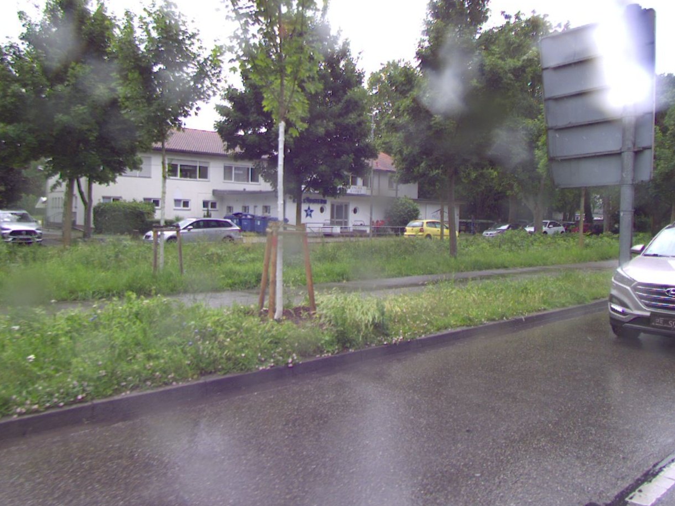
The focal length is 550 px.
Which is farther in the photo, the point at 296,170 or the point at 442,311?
the point at 296,170

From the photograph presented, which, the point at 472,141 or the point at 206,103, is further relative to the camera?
the point at 472,141

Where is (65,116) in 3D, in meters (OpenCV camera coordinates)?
(-7.83, -3.76, 15.24)

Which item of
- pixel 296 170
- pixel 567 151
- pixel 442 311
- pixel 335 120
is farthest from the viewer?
pixel 296 170

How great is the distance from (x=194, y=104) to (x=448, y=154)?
7.69 metres

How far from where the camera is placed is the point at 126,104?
1154cm

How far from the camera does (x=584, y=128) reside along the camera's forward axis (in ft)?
51.7

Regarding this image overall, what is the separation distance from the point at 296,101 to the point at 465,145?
30.8 ft

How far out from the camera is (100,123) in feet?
60.9

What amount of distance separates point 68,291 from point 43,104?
346 inches

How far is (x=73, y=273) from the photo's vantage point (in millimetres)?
10070

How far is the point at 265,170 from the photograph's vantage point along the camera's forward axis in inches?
941

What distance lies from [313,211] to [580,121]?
25789mm

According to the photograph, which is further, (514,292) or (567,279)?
(567,279)

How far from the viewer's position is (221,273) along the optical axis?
1211 centimetres

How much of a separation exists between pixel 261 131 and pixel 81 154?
7555mm

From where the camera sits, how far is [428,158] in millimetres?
15820

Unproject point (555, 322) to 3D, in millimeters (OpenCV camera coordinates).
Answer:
(3671, 1127, 9673)

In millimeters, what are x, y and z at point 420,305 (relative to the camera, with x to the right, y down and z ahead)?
(1163, 708, 7966)

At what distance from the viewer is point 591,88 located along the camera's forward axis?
50.3ft

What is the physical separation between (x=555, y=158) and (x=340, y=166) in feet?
27.4

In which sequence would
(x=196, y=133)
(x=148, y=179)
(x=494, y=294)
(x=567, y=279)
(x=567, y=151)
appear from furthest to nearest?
(x=196, y=133), (x=148, y=179), (x=567, y=151), (x=567, y=279), (x=494, y=294)

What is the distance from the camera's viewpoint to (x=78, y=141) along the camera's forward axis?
17891 mm
